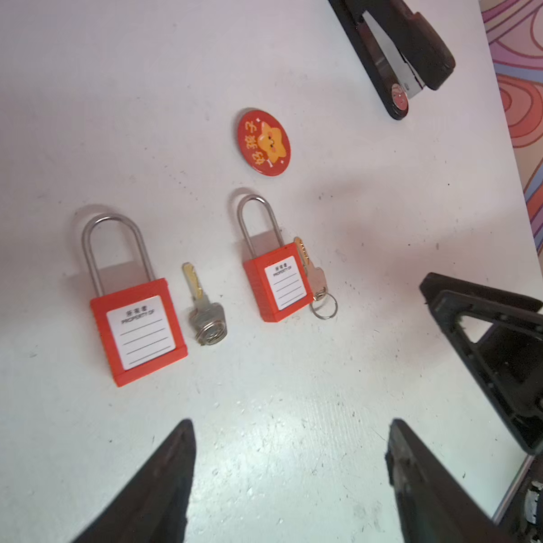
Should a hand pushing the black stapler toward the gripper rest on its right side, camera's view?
yes

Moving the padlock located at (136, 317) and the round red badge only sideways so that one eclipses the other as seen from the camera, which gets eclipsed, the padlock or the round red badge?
the round red badge

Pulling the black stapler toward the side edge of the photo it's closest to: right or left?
right

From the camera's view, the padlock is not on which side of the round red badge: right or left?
right

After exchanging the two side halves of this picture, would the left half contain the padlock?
no

